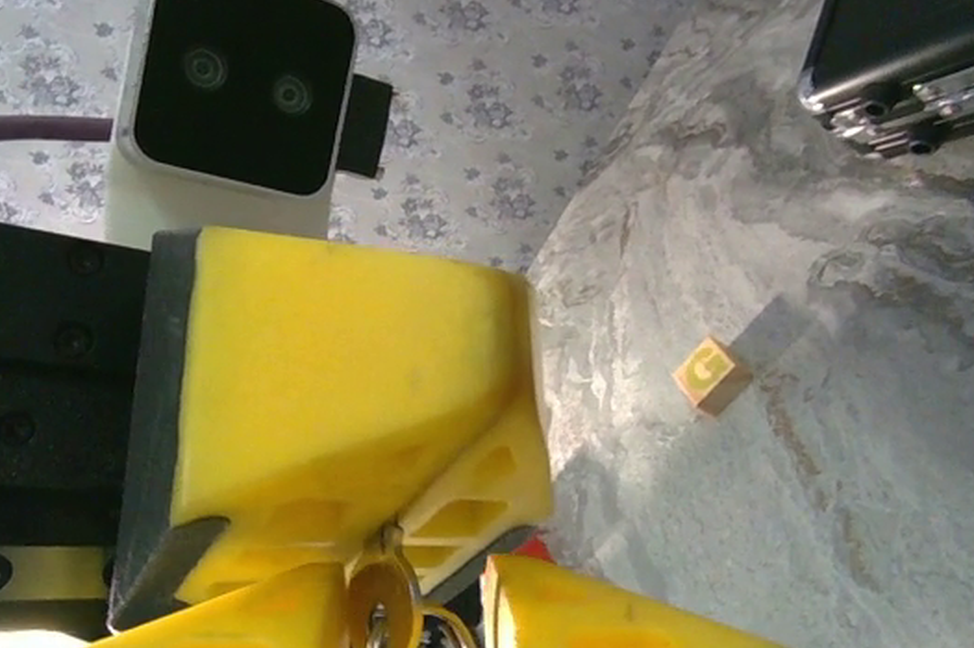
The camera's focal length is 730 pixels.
[INFO] the small yellowish block at pixel (711, 374) breadth: 3.2 cm
[INFO] the black box at pixel (919, 4) distance from lens: 28.8 cm
[INFO] direct distance the small yellowish block at pixel (711, 374)–the key at pixel (378, 600): 32.0 cm
[INFO] farther of the key at pixel (378, 600) and the small yellowish block at pixel (711, 374): the small yellowish block
